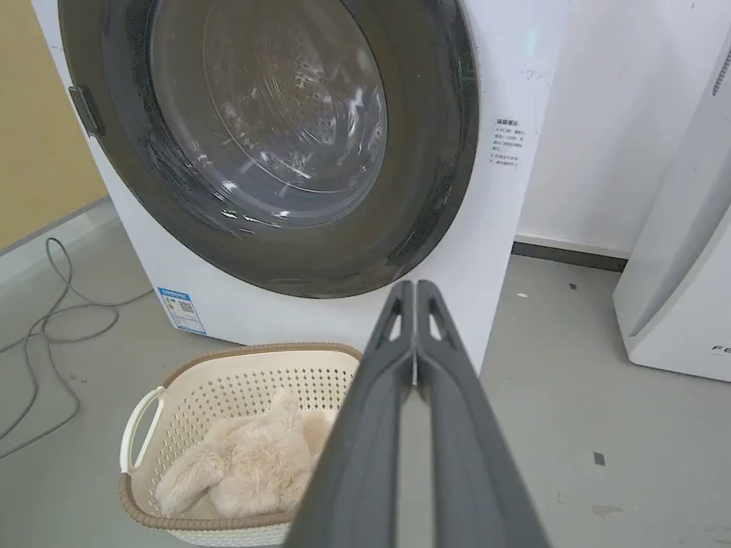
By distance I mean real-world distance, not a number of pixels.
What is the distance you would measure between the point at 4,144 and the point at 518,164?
117.5cm

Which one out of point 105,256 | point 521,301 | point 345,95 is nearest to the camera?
point 345,95

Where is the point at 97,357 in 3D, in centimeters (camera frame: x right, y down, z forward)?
(-53.2, 16.6, 79.9)

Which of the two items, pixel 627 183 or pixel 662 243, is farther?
pixel 627 183

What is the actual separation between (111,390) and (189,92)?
0.558 meters

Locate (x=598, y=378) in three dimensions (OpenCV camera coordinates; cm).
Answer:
(45.4, 20.5, 68.4)

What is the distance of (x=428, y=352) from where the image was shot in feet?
0.270

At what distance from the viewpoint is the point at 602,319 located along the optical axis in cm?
80.4

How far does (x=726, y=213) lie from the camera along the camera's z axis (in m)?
0.476

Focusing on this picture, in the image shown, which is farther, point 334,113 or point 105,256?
point 105,256

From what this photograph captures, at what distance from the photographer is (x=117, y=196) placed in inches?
24.11

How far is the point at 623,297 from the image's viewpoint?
766mm

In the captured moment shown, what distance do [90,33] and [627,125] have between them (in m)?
0.904

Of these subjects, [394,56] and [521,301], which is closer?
[394,56]

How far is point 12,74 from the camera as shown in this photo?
35.95 inches

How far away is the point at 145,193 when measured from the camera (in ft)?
1.785

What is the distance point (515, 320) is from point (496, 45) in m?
0.627

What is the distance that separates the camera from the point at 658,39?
0.622 metres

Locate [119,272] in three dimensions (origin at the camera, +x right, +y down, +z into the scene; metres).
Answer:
(-0.627, -0.004, 1.027)

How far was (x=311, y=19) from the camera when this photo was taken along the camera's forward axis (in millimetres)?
391

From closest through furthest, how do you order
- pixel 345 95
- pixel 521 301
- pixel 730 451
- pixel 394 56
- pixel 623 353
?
pixel 394 56
pixel 345 95
pixel 730 451
pixel 623 353
pixel 521 301

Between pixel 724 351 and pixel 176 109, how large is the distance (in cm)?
96.4

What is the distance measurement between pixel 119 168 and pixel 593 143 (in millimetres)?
871
